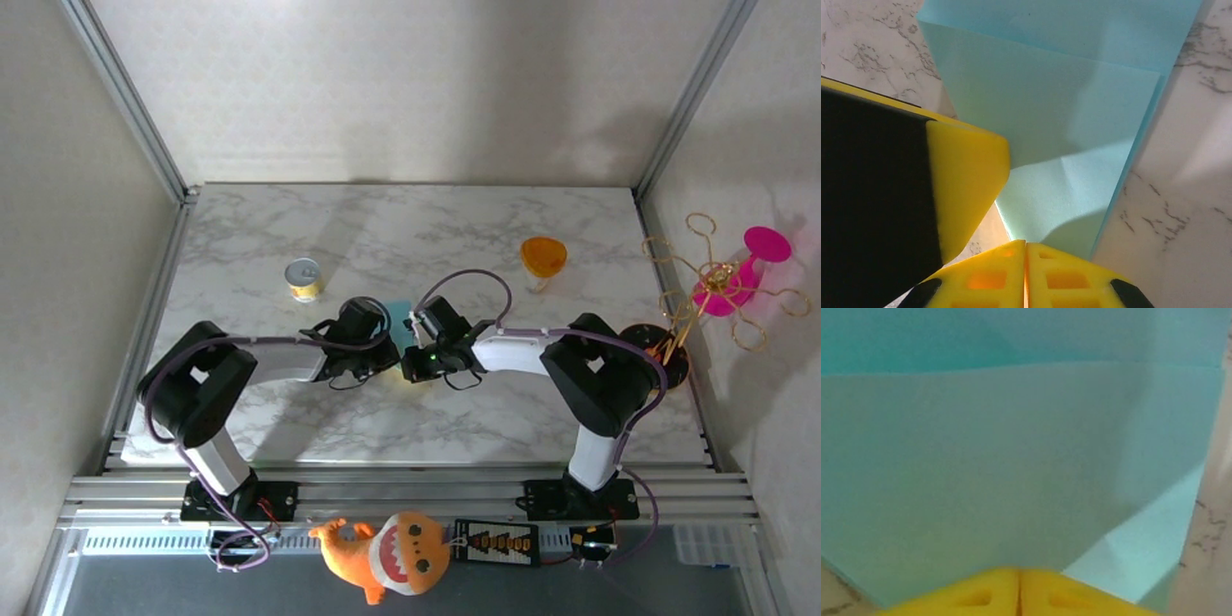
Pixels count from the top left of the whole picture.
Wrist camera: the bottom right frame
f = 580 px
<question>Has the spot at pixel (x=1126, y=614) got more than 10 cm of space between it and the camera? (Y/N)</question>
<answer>N</answer>
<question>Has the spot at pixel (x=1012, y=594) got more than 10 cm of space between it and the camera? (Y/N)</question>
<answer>N</answer>
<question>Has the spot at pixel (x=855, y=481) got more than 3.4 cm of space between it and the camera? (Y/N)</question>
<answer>Y</answer>
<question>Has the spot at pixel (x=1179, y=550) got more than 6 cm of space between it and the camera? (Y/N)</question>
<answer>Y</answer>
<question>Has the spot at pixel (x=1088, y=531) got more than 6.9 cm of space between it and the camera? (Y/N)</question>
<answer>Y</answer>
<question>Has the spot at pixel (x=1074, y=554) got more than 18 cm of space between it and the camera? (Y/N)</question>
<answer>N</answer>
